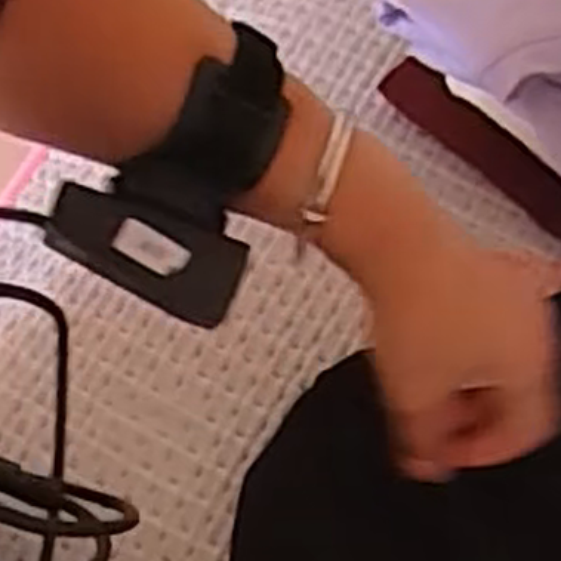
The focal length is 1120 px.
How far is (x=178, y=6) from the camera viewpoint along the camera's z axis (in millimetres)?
381

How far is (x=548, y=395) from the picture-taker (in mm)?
460

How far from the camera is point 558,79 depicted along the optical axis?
20.33 inches

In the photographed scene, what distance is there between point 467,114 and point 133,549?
10.67 inches

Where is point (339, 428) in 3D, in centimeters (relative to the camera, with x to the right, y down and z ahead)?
(2.8, 7.1, 53.3)

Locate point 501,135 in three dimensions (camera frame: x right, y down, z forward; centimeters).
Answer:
(11.1, -7.3, 56.9)

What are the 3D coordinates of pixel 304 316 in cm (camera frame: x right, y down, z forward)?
(1.2, 1.8, 56.8)

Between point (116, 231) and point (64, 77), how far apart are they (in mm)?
52

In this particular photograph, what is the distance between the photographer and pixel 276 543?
50.9 centimetres

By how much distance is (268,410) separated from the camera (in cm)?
54.8

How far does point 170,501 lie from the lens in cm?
53.3

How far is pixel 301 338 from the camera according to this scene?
56.3 centimetres

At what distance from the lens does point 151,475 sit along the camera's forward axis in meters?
0.539

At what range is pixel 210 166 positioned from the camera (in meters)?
0.398
